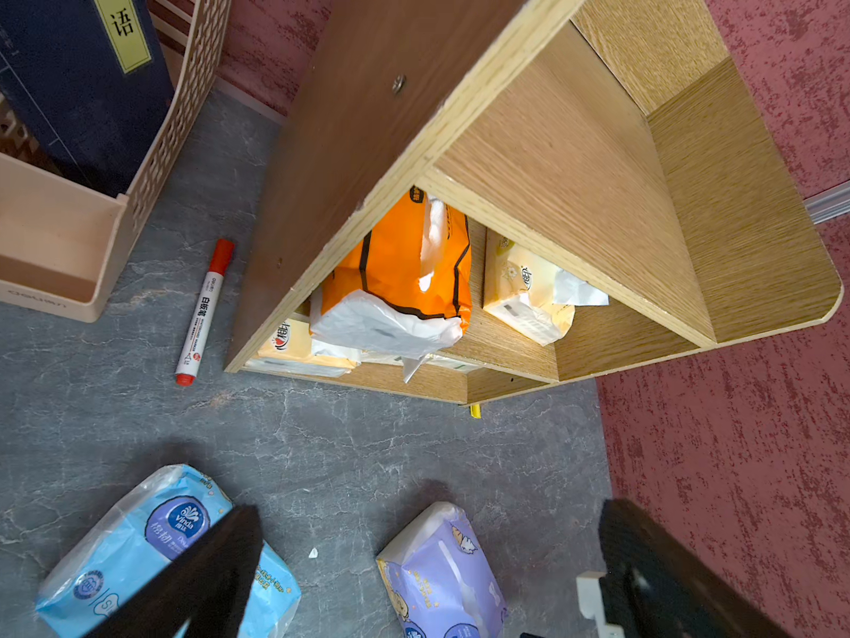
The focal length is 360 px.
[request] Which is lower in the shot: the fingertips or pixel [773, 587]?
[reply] Pixel [773, 587] is lower in the shot.
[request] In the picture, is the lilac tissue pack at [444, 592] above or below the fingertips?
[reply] In the picture, the lilac tissue pack at [444, 592] is below the fingertips.
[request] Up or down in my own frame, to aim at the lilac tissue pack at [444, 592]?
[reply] Head down to aim at the lilac tissue pack at [444, 592].
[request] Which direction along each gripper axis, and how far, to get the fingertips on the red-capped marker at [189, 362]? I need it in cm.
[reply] The fingertips will meet the red-capped marker at [189, 362] after a gripper-frame move of 22.0 cm left, 9.4 cm down and 21.1 cm forward.
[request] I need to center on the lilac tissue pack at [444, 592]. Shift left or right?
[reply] The lilac tissue pack at [444, 592]? right.
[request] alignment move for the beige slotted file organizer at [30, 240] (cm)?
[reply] Approximately 32.6 cm left and 0.9 cm up.
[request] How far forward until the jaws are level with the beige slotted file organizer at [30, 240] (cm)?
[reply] 22.3 cm ahead.
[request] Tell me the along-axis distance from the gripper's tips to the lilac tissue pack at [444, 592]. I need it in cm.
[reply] Roughly 14.1 cm ahead of the tips.
